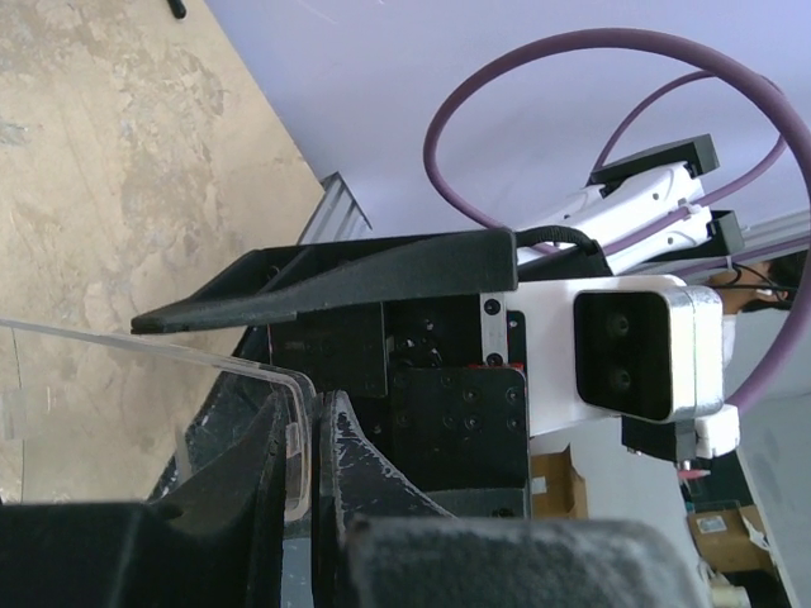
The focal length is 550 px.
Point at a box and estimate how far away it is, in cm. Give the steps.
Pixel: (725, 531)
Edge pixels: (727, 511), (735, 571)
Apparent size = sqrt((735 - 727)^2 + (571 - 511)^2) = 61 px
Real size ≈ 23.9 cm
Depth = focal length * real size / apparent size = 550 * 23.9 / 61 = 215.5 cm
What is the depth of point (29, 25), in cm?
41.6
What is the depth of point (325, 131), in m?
0.73
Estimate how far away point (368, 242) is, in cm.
19.9
